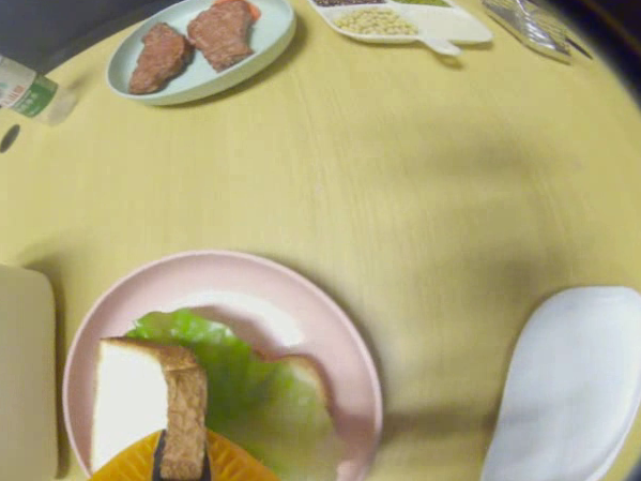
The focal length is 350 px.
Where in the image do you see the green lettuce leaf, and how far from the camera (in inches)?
(264, 399), 6.3 in
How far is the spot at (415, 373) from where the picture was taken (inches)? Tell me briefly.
Somewhere near 7.0 in.
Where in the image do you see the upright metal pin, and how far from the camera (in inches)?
No upright metal pin in view, so I can't say.
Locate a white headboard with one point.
I can't answer that: there isn't a white headboard in the photo.
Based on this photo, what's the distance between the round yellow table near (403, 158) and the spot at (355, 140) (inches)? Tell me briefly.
Best guess: 1.4 in.
